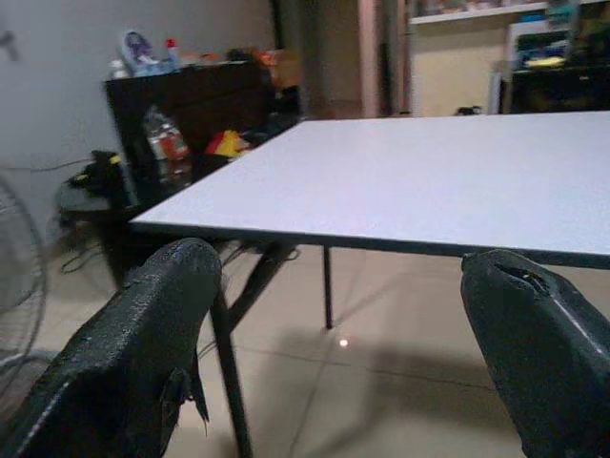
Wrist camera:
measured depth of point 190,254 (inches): 3.3
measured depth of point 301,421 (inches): 35.6
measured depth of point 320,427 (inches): 35.0
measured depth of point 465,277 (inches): 3.9
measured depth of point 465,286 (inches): 4.0
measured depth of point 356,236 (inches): 16.1
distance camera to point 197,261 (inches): 3.3
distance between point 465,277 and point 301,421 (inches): 36.2
